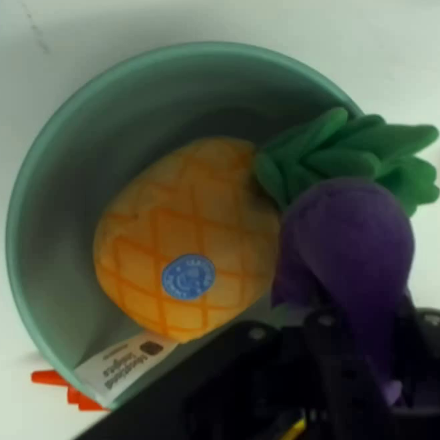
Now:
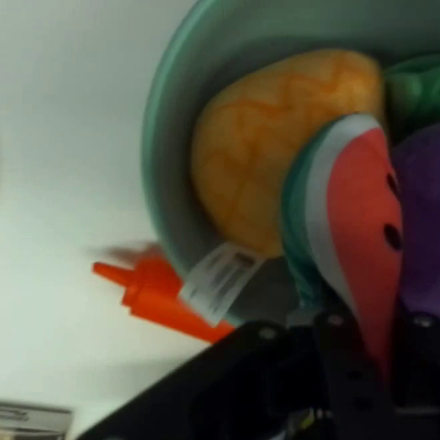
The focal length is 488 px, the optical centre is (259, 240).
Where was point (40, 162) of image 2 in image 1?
out of view
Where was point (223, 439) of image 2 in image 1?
on the gripper
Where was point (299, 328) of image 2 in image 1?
on the gripper
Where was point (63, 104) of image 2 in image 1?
out of view
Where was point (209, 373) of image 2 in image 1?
on the gripper
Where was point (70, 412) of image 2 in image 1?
out of view
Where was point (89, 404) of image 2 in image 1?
out of view
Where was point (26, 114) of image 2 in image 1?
out of view
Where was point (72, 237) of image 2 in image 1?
out of view
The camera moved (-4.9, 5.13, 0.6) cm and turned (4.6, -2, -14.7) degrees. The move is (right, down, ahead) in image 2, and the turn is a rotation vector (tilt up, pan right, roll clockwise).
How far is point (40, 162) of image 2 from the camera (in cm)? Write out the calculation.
In image 1: out of view, so can't triangulate
Depth by eye ≈ 26.0 cm
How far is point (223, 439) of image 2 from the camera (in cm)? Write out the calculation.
In image 1: it moves with the camera, so can't triangulate
Depth by eye ≈ 10.5 cm
